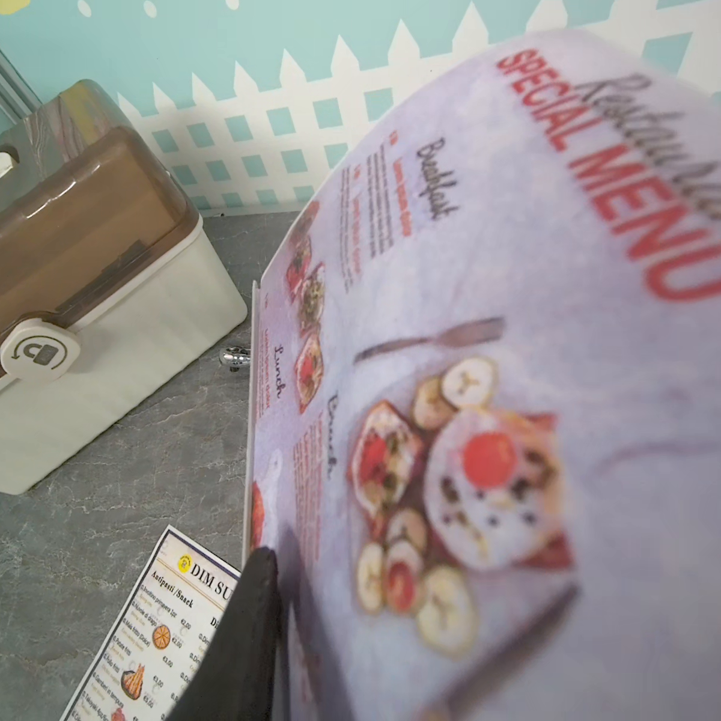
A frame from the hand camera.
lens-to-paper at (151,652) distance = 314 mm.
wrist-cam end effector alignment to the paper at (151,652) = 120 mm left, 249 mm down.
